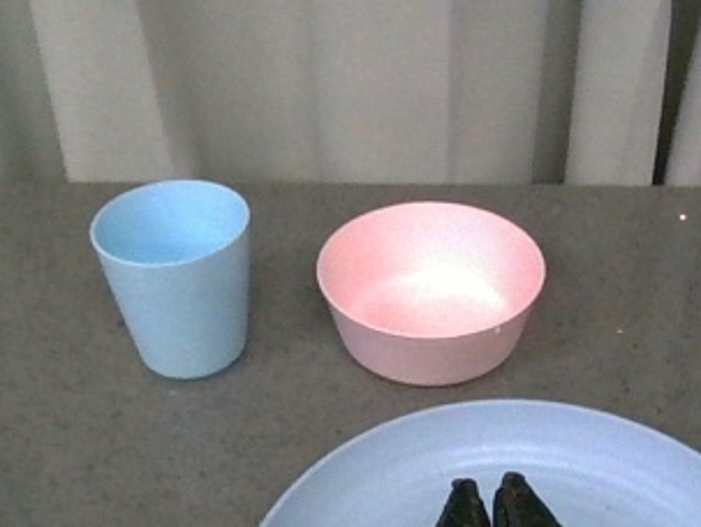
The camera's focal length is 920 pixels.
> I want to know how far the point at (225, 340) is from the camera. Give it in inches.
18 in
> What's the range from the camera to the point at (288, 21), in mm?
595 mm
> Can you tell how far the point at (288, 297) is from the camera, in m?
0.53 m
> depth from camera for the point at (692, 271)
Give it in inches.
21 in
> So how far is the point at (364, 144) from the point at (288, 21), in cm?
9 cm
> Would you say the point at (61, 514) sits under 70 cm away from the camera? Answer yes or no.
Yes
